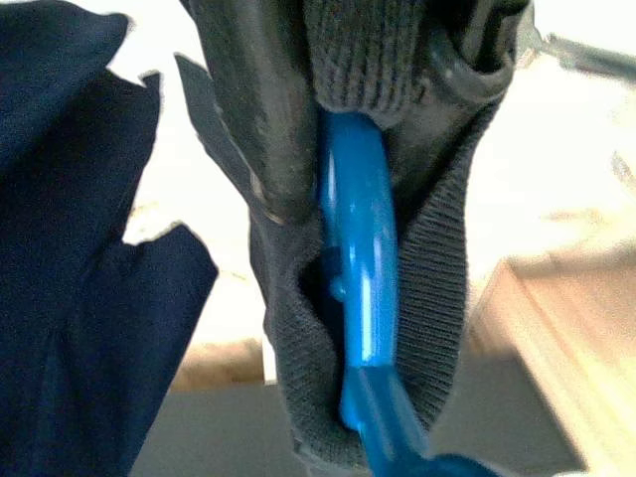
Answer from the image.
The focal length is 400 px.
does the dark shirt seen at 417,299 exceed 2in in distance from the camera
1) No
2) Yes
2)
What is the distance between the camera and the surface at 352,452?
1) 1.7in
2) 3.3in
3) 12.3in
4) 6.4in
2)
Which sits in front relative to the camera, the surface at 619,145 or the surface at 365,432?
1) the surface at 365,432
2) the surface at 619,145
1)
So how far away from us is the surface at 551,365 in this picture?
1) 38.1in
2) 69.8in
1)
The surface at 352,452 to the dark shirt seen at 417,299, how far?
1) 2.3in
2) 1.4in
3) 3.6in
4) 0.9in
2)
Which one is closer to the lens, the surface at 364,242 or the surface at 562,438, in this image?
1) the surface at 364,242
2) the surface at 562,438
1)
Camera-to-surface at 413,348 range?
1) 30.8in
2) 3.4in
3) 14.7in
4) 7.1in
2)
